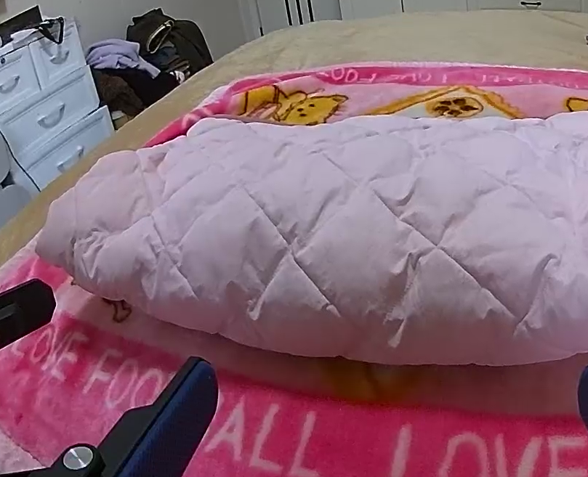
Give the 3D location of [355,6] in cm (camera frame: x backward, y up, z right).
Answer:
(-258.3, 149.0, 32.7)

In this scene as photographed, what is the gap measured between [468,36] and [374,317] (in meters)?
1.199

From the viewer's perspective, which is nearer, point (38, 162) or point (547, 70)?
point (547, 70)

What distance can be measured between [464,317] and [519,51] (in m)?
1.026

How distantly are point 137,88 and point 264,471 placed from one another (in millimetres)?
1871

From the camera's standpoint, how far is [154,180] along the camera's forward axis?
426mm

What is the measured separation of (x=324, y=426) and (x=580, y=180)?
10.00 inches

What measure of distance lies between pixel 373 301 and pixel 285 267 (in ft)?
0.210

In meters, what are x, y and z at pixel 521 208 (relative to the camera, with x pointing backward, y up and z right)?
(-0.259, 0.020, 0.144)

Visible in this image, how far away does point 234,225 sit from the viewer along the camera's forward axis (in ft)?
1.031

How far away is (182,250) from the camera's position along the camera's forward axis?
323 millimetres

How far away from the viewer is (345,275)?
0.272 metres

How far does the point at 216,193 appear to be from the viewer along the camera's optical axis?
0.345 m

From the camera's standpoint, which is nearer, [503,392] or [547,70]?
[503,392]

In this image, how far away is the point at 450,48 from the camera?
1065 mm

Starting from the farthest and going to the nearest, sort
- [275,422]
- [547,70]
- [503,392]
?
[547,70], [275,422], [503,392]

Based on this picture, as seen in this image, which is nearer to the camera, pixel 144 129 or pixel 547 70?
pixel 547 70

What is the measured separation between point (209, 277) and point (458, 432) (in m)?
0.193

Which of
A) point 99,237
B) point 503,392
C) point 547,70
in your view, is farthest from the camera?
point 547,70

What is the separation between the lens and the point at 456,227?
0.262m

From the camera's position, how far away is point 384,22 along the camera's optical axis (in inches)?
60.59

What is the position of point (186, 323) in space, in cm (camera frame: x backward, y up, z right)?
(-33.4, -6.4, -8.5)

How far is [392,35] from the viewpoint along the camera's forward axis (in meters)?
1.304
